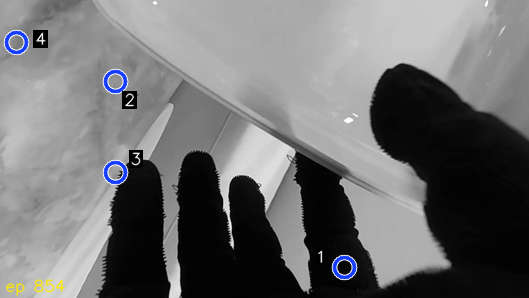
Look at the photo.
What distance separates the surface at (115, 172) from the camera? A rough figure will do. 309 millimeters
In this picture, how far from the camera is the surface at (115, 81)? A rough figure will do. 251 millimeters
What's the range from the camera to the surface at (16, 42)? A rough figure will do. 174 millimeters
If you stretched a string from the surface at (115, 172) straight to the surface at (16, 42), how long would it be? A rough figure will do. 164 millimeters
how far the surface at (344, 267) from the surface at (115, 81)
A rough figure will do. 244 millimeters
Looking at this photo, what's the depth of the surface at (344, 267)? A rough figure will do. 97 millimeters
